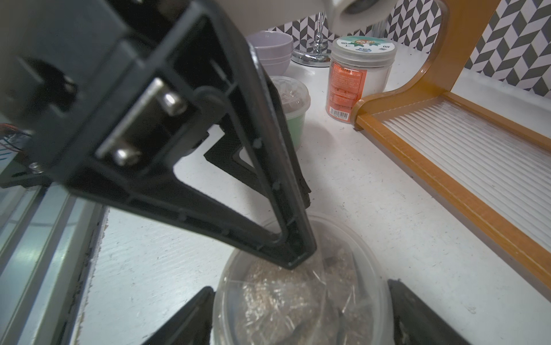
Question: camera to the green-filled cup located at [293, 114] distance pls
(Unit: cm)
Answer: 19.9

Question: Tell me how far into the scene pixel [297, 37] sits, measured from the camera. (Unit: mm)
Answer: 579

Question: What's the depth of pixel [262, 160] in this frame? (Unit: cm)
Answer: 6.9

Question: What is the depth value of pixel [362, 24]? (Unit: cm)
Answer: 9.0

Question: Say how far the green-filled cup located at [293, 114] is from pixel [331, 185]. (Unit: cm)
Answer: 8.0

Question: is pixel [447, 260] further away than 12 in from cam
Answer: Nope.

